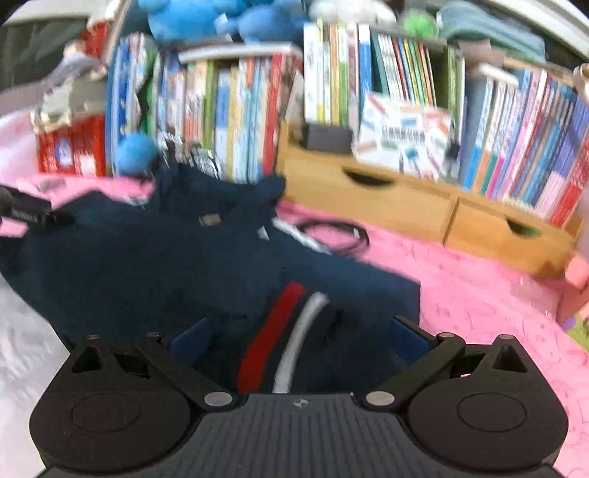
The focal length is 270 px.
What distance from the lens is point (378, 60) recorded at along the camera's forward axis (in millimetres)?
316

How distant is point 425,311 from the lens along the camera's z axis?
0.236 m

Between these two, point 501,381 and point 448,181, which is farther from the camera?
point 448,181

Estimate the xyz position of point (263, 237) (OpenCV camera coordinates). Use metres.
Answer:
(-0.035, -0.016, 0.258)

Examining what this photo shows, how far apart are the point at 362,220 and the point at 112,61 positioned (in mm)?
527

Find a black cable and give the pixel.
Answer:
(331, 235)

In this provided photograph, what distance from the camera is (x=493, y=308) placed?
9.48 inches

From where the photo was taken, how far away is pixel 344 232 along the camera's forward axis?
0.339 meters

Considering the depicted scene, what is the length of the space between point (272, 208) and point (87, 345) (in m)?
0.245

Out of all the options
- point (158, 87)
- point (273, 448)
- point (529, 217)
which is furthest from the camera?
point (158, 87)

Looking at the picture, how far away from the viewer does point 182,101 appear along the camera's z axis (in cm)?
38.0

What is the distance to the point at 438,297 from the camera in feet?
0.836

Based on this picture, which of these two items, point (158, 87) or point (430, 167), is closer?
point (430, 167)

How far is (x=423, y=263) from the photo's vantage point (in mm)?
300

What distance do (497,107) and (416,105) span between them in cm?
11.9

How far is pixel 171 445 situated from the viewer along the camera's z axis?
0.038 metres

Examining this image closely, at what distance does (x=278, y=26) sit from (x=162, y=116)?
0.805ft

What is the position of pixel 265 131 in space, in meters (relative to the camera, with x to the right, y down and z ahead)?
(-0.053, -0.183, 0.381)
